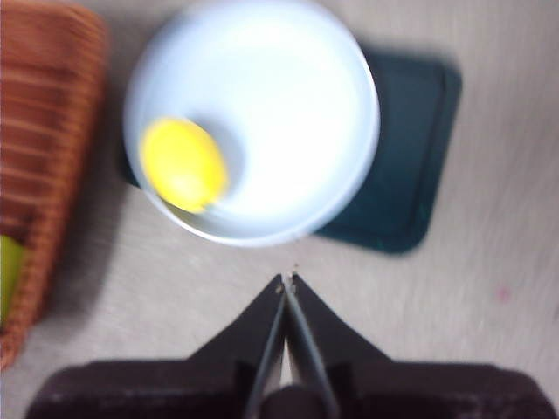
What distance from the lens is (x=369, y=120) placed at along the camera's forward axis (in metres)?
0.291

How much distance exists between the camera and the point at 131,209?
344 millimetres

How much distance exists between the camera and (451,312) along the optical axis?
0.291 meters

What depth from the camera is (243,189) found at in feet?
1.049

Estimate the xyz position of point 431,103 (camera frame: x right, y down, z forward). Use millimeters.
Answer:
(113, -82, 309)

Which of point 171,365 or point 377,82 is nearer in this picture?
point 171,365

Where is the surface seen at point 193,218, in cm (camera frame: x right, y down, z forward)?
(-7.3, 0.8, 30.7)

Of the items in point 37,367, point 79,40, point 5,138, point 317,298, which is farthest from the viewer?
point 5,138

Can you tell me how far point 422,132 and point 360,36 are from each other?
0.322 ft

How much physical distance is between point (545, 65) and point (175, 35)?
0.291 meters

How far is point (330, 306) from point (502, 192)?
0.155 meters

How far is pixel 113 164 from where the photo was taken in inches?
13.89

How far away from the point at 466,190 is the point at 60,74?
1.206ft

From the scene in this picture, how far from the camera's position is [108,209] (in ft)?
1.139

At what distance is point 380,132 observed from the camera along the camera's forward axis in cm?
31.3

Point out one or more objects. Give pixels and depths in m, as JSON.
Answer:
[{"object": "black tray", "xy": [410, 175], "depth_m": 0.304}]

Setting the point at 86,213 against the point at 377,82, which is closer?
the point at 377,82

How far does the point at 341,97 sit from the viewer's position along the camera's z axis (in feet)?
1.013
